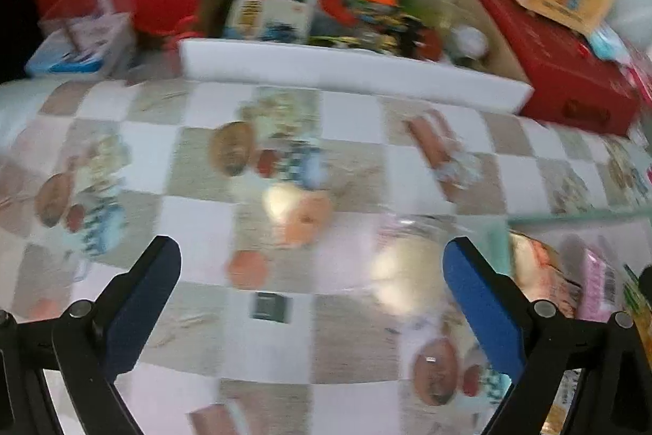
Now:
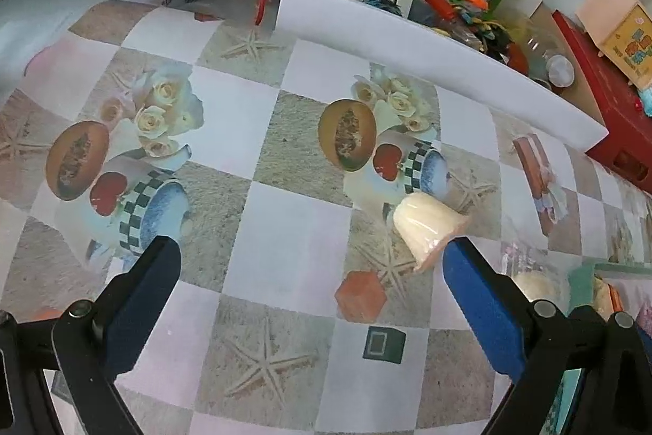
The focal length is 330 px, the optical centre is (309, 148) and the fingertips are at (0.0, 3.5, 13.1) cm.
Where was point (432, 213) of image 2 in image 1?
[302, 199]
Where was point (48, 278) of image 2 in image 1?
[41, 281]
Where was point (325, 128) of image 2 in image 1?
[214, 148]
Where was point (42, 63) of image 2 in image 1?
[24, 140]
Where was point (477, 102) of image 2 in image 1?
[367, 95]
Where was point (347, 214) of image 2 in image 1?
[233, 208]
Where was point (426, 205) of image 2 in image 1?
[297, 193]
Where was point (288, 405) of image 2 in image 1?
[196, 355]
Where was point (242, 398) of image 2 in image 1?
[160, 349]
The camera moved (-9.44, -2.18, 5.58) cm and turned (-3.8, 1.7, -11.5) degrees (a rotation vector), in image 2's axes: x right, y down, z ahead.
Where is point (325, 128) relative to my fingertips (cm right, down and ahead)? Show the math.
Same point in image 1: (214, 148)
Lens distortion: small
Without the rotation = (214, 148) rotated by (3.8, -1.7, 11.5) degrees = (207, 106)
Shift in x = 207 - 325 = -118 px
Pixels from centre = 207 - 309 = -102 px
Depth = (focal length * move right - pixels from centre * move ahead) / shift = (330 * (-9.44) - (-102) * 5.58) / (-118) = (-3115.2 - (-569.16)) / (-118) = -2546.04 / (-118) = 21.6 cm
Right of the camera = (x - centre x) * depth / focal length = (325 - 309) * 21.6 / 330 = 1.0 cm
Down from the camera = (y - centre y) * depth / focal length = (128 - 148) * 21.6 / 330 = -1.3 cm
From the fingertips = (right, down, depth) - fingertips = (1.0, -1.3, 21.6) - (0.0, 3.5, 13.1) = (1.0, -4.8, 8.5) cm
If I closed now, would that point be between the fingertips? no
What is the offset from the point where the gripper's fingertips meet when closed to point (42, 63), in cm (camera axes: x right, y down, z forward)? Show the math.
Same point in image 1: (24, 140)
Lens distortion: too large to triangulate
Estimated depth ≈ 17.0 cm
Right of the camera ≈ -18.9 cm
Down from the camera ≈ -6.0 cm
From the fingertips = (right, down, depth) - fingertips = (-18.9, -6.0, 17.0) - (0.0, 3.5, 13.1) = (-18.9, -9.5, 3.9) cm
If I closed now, would that point be between the fingertips? no
